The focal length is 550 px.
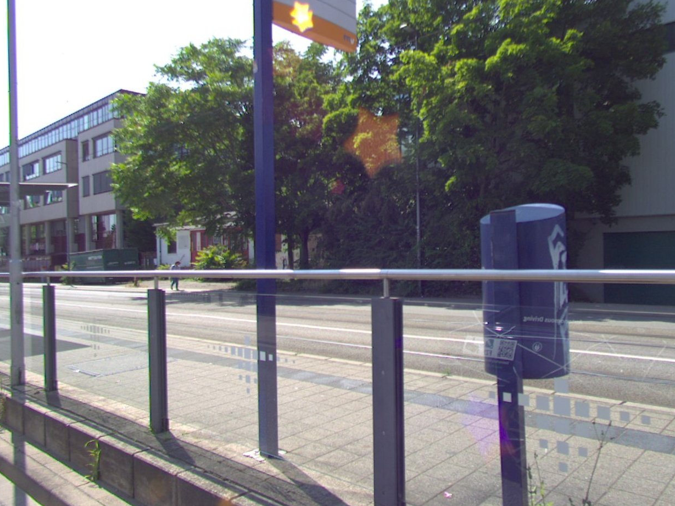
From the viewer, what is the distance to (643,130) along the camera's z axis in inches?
729

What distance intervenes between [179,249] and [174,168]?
1333 cm

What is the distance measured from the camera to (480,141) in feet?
51.6

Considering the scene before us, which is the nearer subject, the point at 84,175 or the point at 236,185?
the point at 236,185

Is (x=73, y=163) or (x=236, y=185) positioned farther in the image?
(x=73, y=163)

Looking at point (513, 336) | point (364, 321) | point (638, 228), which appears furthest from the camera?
point (638, 228)

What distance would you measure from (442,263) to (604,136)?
55.8ft

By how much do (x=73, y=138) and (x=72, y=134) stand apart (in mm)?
473

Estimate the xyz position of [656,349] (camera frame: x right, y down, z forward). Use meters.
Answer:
(3.90, 1.15, 6.51)

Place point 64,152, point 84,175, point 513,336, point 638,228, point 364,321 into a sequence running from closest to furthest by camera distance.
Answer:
point 513,336 → point 364,321 → point 638,228 → point 84,175 → point 64,152

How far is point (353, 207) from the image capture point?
21.6m

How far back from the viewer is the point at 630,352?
251 inches

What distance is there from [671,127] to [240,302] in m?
16.7

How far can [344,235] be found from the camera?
21.7m

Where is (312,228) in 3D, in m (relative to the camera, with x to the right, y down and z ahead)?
(-1.16, -1.13, 26.08)

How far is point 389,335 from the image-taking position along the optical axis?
8589mm

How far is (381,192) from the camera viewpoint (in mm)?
19990

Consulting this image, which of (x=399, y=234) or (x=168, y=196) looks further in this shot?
(x=168, y=196)

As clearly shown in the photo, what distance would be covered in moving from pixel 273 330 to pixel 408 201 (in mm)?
11355

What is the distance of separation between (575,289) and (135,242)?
38.3m

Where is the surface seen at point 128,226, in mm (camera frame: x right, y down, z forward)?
(-20266, -2452, 54307)

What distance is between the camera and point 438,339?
26.4ft

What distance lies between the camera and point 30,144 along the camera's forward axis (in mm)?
73314
